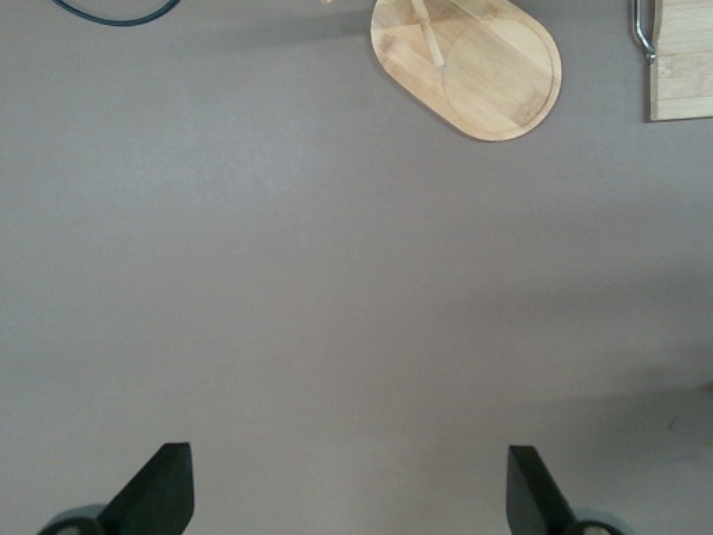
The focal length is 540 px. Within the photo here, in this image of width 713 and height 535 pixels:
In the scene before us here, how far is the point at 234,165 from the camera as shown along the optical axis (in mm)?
620

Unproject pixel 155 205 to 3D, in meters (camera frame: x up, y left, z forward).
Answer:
(0.072, 0.233, 0.634)

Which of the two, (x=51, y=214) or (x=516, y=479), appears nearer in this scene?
(x=516, y=479)

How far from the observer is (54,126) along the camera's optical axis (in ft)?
2.062

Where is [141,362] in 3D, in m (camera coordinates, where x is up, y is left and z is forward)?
(-0.117, 0.263, 0.667)

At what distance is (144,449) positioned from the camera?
0.686 meters

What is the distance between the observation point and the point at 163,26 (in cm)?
60.2

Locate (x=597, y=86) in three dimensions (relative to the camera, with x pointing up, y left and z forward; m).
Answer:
(0.199, -0.265, 0.576)

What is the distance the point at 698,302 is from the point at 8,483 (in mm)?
889

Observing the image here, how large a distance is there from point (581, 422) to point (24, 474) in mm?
710

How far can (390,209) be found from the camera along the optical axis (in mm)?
614

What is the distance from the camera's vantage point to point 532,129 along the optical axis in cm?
58.7

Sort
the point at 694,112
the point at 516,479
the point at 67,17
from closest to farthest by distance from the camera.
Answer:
the point at 516,479
the point at 694,112
the point at 67,17

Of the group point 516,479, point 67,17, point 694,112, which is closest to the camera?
point 516,479

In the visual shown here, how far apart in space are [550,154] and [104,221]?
521mm

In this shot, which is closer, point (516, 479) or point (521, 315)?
point (516, 479)

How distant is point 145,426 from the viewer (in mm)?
680

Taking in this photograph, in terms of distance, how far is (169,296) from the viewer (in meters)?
0.650

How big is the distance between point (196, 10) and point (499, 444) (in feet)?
2.014

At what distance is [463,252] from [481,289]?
0.161 ft

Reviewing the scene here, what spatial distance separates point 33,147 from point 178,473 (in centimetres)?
61.9

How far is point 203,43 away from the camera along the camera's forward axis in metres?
0.601

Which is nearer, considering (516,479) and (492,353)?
(516,479)
